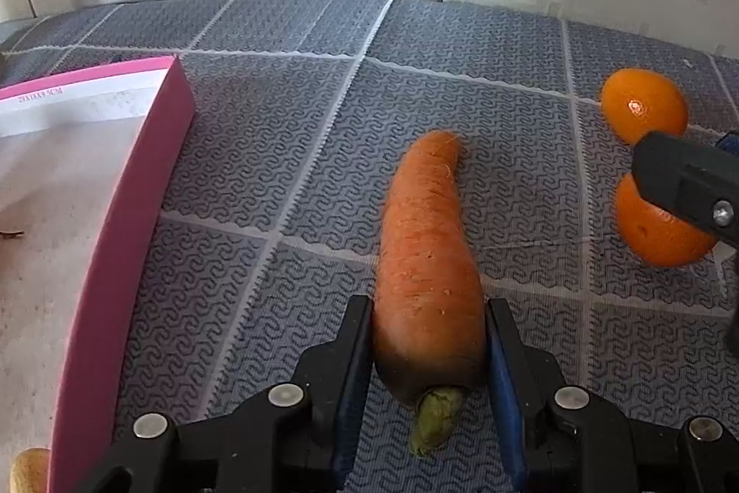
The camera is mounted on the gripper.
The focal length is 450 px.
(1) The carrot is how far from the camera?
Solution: about 11.4 cm
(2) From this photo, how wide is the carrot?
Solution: about 2.7 cm
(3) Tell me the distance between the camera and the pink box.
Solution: about 12.4 cm
